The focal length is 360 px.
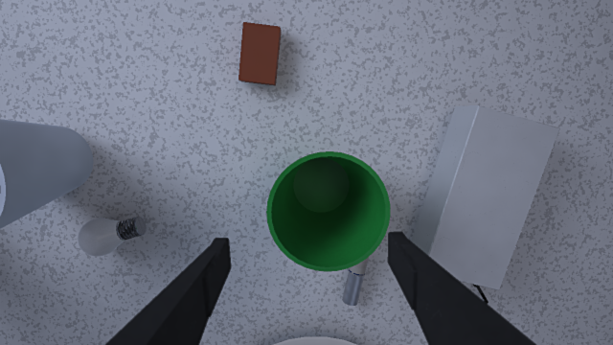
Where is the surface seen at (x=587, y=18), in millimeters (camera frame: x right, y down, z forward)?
(231, -126, 295)

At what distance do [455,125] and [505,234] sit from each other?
0.094 metres

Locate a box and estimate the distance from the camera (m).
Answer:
(483, 192), 0.274 m

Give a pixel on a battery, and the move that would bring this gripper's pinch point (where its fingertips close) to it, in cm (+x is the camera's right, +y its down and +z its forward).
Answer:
(354,283), offset (4.1, 6.3, 15.8)

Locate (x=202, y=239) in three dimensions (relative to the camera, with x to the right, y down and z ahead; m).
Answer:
(-0.093, 0.060, 0.322)

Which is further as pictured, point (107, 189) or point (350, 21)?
point (107, 189)

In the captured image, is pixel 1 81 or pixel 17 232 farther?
pixel 17 232

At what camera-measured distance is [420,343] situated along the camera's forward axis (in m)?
0.340

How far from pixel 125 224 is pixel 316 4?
0.784 feet

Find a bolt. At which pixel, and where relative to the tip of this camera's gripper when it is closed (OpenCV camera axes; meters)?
(481, 293), offset (0.159, 0.077, 0.171)

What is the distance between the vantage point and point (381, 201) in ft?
0.752

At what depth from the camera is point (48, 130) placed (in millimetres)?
267

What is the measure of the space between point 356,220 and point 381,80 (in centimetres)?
12.1

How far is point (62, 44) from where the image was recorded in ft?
0.964

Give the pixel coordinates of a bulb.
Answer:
(108, 234)

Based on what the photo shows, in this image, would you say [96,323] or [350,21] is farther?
[96,323]

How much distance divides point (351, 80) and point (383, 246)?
0.150 m

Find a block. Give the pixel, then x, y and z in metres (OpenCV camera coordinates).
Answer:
(260,54), at (-0.036, -0.093, 0.281)

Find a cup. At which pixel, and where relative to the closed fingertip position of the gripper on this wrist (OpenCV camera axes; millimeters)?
(328, 211), offset (18, 0, 157)

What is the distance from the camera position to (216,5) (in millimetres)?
290

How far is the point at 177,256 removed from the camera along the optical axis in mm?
324

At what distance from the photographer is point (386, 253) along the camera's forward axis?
32.6cm

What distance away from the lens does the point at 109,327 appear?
1.097ft
